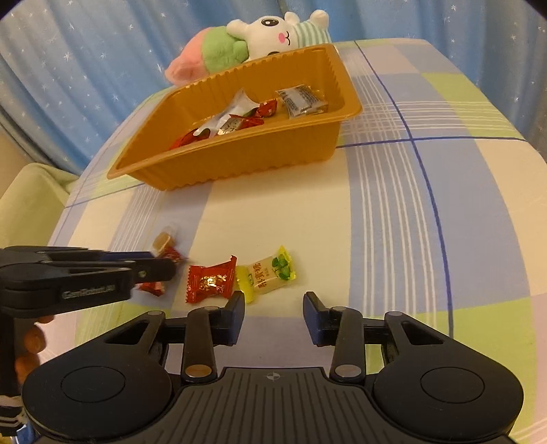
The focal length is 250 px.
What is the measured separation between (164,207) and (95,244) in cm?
13.6

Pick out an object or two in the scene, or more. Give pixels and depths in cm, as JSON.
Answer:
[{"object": "red candy", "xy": [210, 282], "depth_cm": 19.4}, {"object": "yellow candy", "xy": [268, 277], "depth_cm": 18.3}, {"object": "checked cloth", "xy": [427, 211], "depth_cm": 18.0}, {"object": "orange tray", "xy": [239, 160], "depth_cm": 24.0}, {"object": "plush toy", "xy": [253, 44], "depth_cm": 35.4}]

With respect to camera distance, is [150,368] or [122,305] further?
[122,305]

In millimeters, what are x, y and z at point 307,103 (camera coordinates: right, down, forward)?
(40, -156, 268)

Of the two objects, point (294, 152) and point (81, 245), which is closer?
point (294, 152)

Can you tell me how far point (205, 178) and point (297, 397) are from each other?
0.257 m

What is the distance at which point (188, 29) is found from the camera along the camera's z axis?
0.514 metres

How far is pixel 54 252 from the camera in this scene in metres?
0.153

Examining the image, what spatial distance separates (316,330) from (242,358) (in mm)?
92

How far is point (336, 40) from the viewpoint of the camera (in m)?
0.508

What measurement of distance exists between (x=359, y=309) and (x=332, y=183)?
0.119m

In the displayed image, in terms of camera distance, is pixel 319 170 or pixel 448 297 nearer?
pixel 448 297

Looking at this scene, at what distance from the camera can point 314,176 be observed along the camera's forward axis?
23.9cm

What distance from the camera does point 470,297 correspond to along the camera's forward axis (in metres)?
0.134

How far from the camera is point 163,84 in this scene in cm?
65.5

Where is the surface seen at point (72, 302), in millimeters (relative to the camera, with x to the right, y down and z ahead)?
(-104, 34, 100)

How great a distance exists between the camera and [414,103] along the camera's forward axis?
0.253 m

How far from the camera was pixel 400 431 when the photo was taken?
0.115 ft
